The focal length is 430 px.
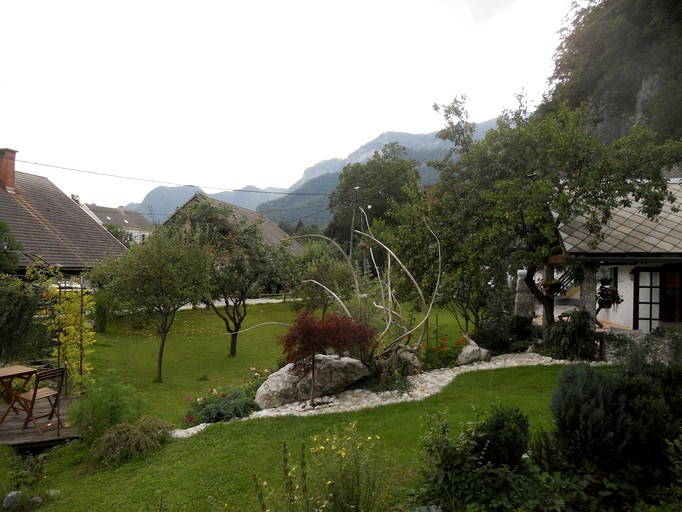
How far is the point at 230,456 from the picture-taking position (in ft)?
19.0

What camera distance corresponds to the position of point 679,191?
11.6 metres

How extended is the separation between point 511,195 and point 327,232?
37449 millimetres

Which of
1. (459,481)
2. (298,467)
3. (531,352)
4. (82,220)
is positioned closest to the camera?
(459,481)

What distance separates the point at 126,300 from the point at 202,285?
2084 millimetres

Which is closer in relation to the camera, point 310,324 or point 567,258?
point 310,324

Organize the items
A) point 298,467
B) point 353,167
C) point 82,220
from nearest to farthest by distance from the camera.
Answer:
point 298,467 < point 82,220 < point 353,167

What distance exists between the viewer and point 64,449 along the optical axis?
6809 millimetres

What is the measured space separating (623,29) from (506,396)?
21282 mm

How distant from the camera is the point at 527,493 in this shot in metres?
3.45

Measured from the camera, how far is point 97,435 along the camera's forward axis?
263 inches

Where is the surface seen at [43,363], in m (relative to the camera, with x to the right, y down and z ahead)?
(-7.22, 2.61, 10.34)

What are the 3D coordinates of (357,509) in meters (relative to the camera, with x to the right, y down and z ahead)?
(0.13, 2.07, 3.48)

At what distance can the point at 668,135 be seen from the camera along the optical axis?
1602cm

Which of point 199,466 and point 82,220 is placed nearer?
point 199,466

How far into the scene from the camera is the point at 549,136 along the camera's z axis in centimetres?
962

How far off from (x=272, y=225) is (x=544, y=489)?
127ft

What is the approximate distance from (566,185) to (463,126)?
3.77 metres

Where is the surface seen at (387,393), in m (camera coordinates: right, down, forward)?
(0.87, 2.58, 7.99)

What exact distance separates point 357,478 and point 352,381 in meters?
4.87

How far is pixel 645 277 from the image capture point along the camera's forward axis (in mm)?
11766

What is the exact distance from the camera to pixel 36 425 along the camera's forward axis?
23.0 ft

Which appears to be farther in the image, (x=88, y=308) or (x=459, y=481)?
(x=88, y=308)
